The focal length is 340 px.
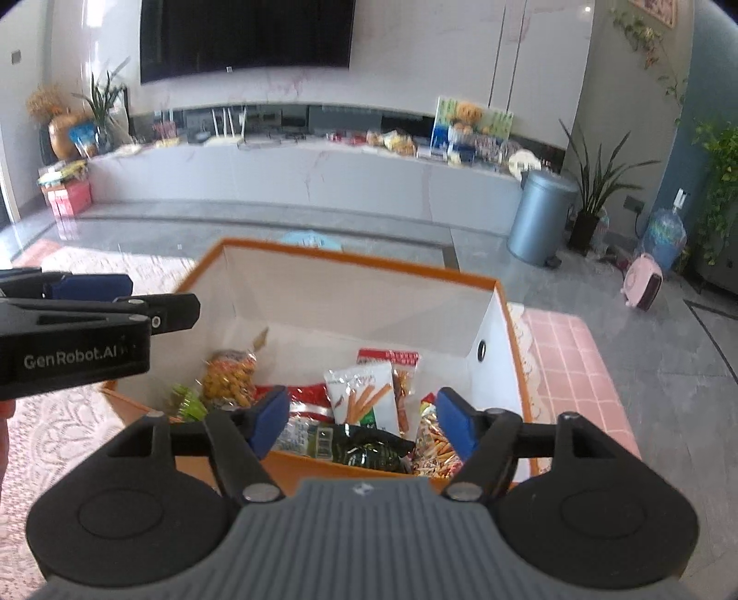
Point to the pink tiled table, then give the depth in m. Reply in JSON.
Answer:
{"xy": [576, 364], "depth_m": 0.406}

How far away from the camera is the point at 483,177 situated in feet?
4.666

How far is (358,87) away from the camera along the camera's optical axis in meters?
1.442

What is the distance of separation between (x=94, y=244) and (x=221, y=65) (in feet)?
3.576

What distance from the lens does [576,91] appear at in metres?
1.266

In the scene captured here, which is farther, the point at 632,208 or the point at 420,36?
the point at 632,208

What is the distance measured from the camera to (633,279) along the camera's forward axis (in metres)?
1.269

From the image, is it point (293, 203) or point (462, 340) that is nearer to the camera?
point (462, 340)

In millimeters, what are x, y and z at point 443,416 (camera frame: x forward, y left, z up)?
(116, -28, -37)

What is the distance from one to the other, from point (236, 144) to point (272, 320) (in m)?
1.419

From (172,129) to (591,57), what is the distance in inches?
93.44

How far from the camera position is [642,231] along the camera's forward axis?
1.686 meters

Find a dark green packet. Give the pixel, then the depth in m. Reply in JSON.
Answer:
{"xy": [364, 447], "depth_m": 0.255}

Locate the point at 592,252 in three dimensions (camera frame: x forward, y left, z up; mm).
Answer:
(1608, -1269, 324)

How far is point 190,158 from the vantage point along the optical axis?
4.833 ft

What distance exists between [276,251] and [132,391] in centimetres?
19.5

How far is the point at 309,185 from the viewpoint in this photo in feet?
5.096

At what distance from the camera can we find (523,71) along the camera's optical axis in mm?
1268

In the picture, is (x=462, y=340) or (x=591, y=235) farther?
(x=591, y=235)
